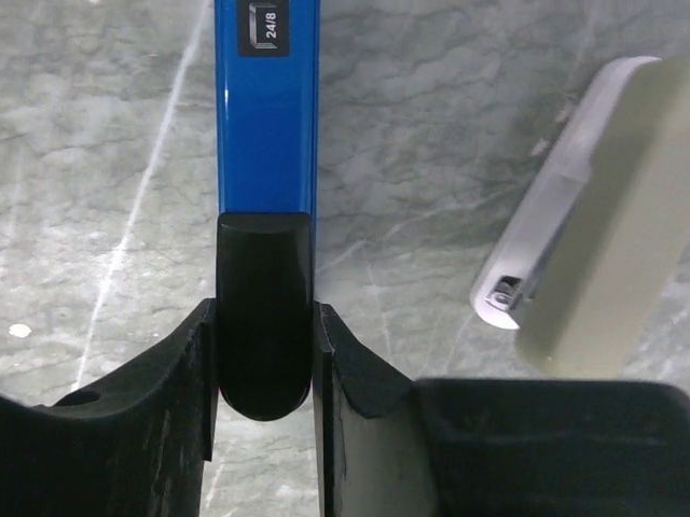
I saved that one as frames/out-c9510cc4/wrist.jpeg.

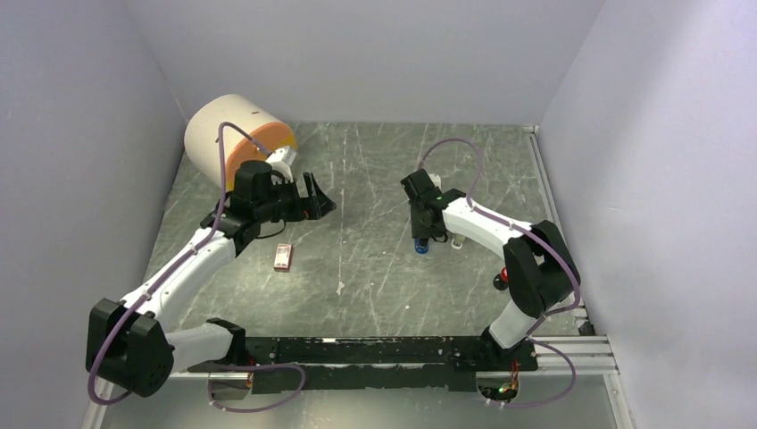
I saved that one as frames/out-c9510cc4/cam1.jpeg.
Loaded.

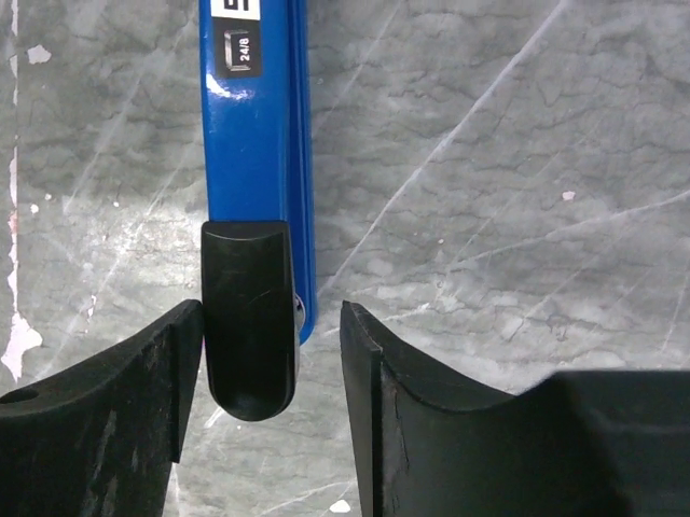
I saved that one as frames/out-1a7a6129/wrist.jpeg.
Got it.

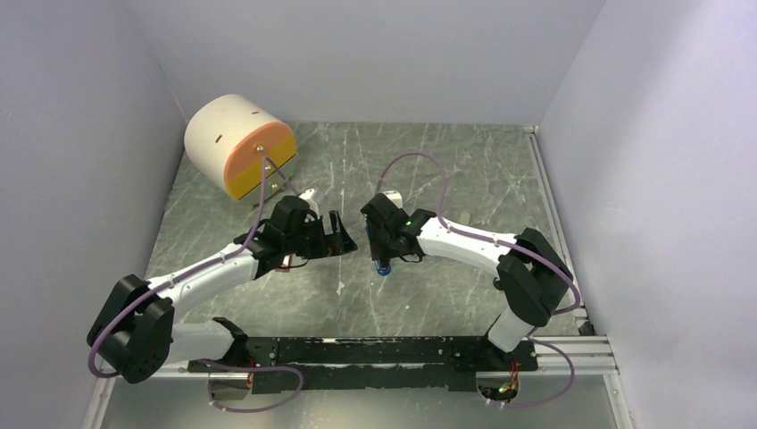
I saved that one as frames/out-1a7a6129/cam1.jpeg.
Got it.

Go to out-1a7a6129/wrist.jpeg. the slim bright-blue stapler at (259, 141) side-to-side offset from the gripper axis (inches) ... left 0.1
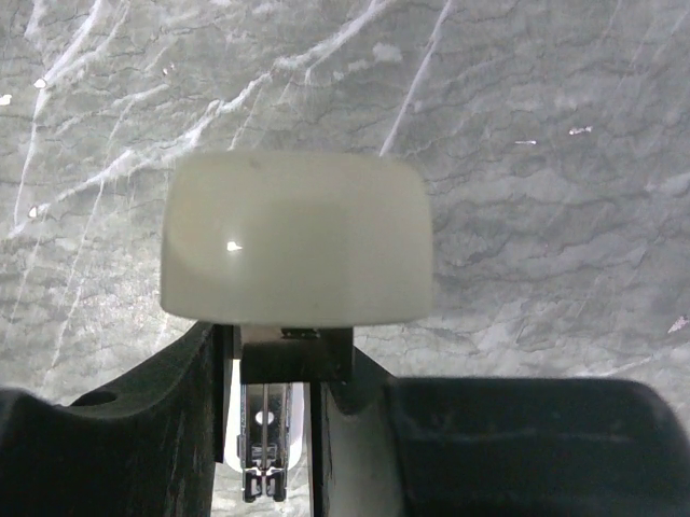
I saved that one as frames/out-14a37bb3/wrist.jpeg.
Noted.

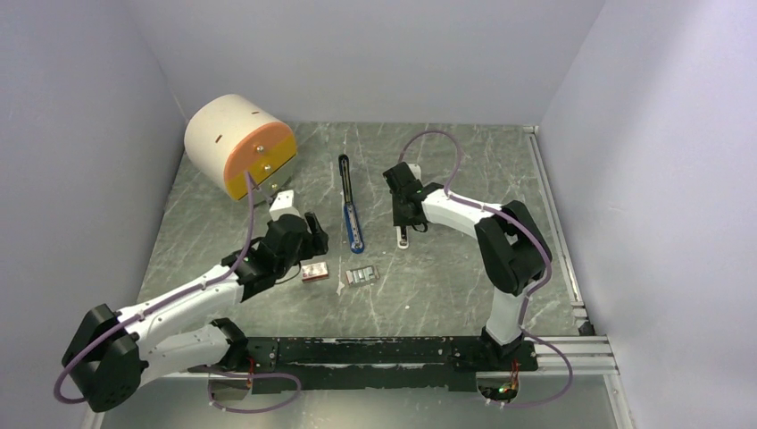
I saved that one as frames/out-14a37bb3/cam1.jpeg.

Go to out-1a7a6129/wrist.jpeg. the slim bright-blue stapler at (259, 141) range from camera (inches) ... 5.1
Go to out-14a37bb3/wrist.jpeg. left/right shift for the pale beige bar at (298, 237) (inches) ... right 0.3
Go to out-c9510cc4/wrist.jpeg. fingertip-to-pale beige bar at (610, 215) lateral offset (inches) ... right 4.0
